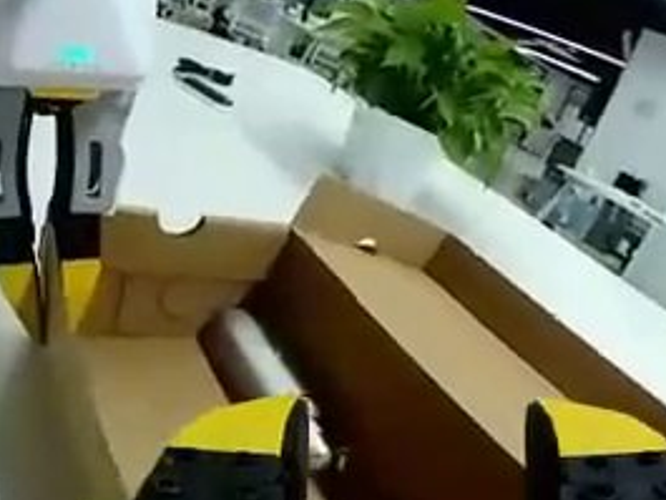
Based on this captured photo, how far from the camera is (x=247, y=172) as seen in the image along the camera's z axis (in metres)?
0.670

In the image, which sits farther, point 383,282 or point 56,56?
point 383,282

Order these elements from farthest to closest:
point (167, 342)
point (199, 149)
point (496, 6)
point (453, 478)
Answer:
point (496, 6) → point (199, 149) → point (167, 342) → point (453, 478)

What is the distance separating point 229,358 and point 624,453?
0.863 ft

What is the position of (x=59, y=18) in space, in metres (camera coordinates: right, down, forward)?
(-0.091, -0.069, 0.143)

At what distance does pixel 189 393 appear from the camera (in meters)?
0.296

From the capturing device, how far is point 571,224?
413.8cm

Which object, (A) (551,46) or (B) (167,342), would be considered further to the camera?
(A) (551,46)

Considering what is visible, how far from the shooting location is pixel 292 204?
0.635 metres

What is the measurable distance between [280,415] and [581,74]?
5445mm

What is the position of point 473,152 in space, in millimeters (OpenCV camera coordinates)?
(205, -141, 742)

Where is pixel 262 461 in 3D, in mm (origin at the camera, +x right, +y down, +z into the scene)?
(-13, 37, 87)

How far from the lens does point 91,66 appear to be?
15.3 cm

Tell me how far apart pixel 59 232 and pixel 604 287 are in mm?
916

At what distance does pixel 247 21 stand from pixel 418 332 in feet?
17.367

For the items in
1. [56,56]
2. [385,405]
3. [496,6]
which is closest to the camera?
[56,56]

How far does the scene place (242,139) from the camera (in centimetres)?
78.1

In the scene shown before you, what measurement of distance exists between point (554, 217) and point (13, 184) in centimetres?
447.7

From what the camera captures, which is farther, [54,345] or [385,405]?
[385,405]

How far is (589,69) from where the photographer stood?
4.607m

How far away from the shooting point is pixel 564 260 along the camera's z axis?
946 millimetres

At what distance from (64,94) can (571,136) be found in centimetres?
549.9

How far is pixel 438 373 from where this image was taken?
25.1cm
